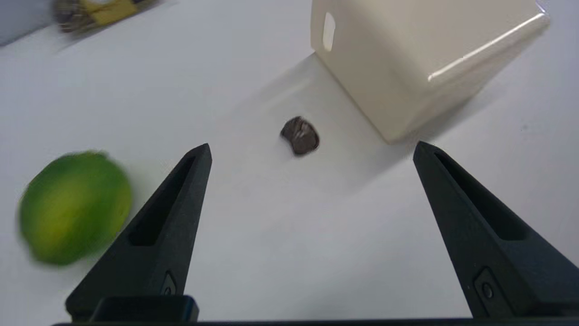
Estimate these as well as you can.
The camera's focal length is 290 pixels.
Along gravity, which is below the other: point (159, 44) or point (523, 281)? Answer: The one that's lower is point (159, 44).
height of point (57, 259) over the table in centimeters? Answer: Point (57, 259) is 4.1cm above the table.
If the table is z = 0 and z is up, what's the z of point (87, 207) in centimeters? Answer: Relative to the table, the height of point (87, 207) is 5.3cm.
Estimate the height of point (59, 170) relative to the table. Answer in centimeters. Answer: Measured up from the table, point (59, 170) is at 6.1cm.
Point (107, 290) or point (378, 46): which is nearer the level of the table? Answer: The one that's lower is point (378, 46).
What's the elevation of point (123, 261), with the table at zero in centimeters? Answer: Measured up from the table, point (123, 261) is at 17.1cm.
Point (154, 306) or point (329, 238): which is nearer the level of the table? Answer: Of point (154, 306) and point (329, 238), point (329, 238) is lower.
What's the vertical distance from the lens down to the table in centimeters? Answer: The lens's height over the table is 24.4cm.
